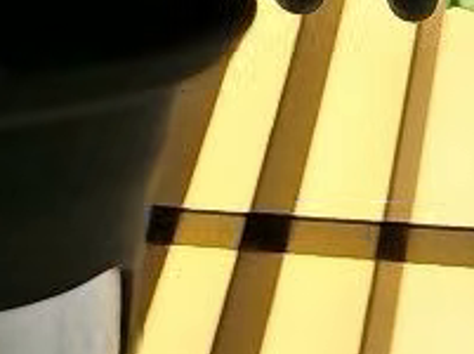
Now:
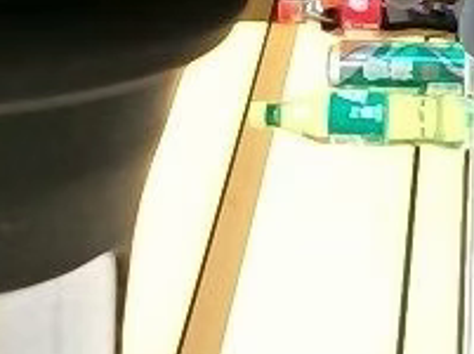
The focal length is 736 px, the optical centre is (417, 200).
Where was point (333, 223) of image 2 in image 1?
out of view
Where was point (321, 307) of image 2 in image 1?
out of view
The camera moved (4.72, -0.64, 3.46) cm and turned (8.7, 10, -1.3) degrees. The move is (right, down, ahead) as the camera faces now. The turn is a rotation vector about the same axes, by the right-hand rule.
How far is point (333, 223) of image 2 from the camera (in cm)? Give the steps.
In image 1: out of view, so can't triangulate
Estimated depth ≈ 72.7 cm
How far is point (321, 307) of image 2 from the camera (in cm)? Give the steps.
In image 1: out of view, so can't triangulate
Estimated depth ≈ 68.2 cm
